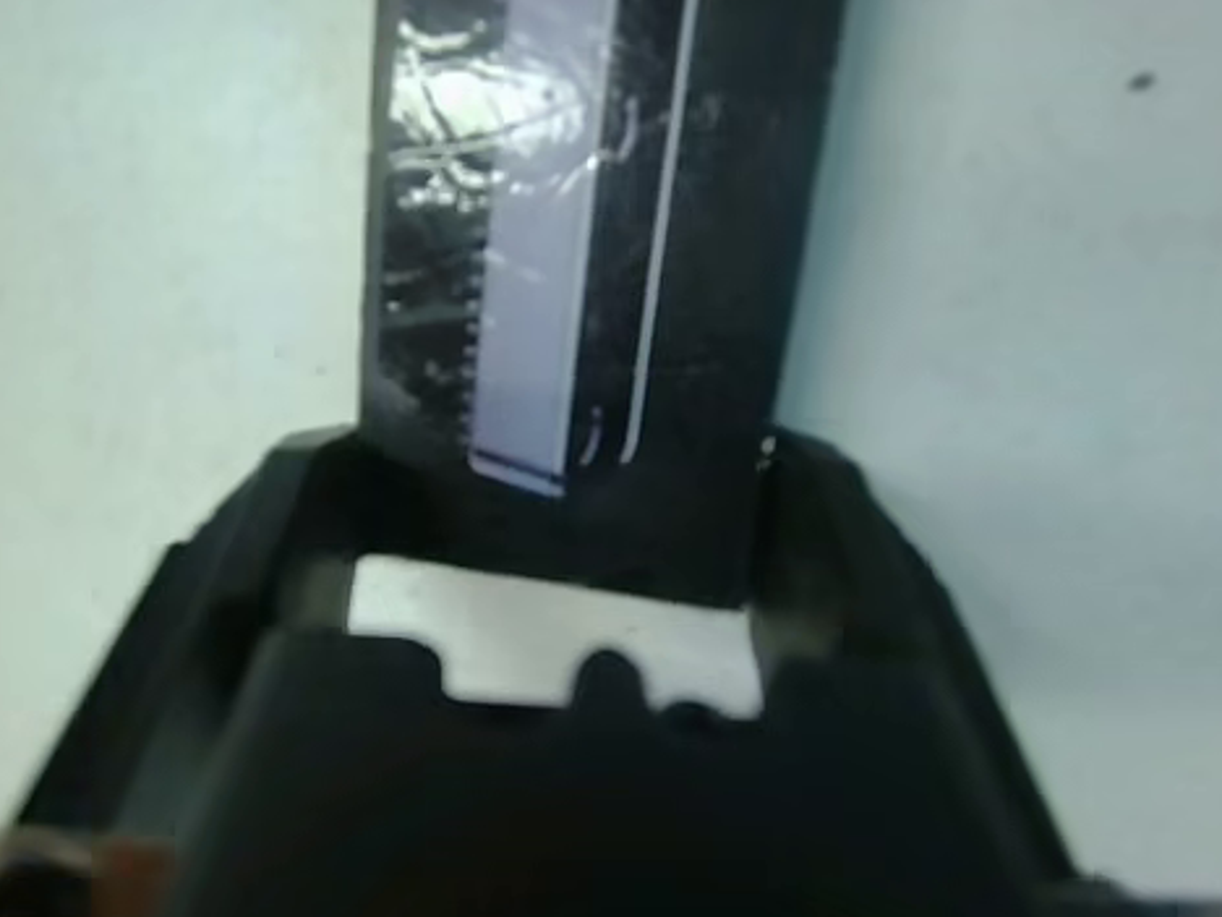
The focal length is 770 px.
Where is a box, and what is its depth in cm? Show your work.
Location: (607, 45)
Edge pixels: (372, 194), (803, 241)
Size in the image = sqrt((803 - 372)^2 + (241 - 194)^2) = 434 px
Real size ≈ 5.4 cm
Distance = focal length * real size / size in the image = 770 * 5.4 / 434 = 9.6 cm
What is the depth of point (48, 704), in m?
0.15
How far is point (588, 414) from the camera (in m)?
0.10
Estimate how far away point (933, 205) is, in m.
0.11
